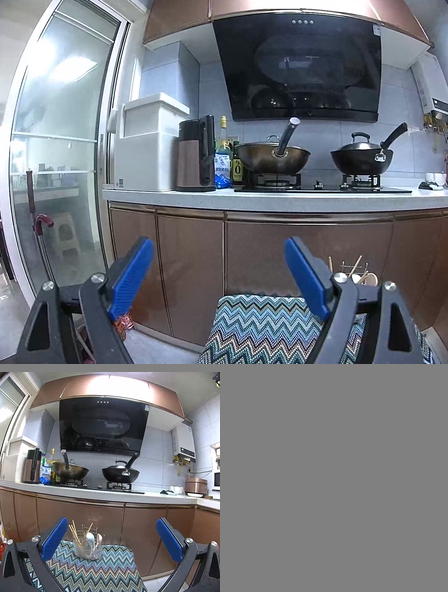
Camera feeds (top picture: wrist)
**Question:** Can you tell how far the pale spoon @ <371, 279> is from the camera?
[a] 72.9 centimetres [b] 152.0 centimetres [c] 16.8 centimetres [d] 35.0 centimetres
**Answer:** d

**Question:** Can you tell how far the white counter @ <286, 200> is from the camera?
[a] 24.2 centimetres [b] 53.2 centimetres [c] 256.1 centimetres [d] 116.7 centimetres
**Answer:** b

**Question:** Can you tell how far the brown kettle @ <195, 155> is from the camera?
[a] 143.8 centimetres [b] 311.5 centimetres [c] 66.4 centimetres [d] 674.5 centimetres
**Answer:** c

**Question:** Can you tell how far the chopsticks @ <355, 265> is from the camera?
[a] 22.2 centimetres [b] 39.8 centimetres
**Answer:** b

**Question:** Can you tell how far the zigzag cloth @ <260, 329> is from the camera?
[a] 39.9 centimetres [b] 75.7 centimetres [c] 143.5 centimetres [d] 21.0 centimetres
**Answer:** a

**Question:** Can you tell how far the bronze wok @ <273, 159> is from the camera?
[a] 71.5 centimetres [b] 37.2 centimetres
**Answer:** a

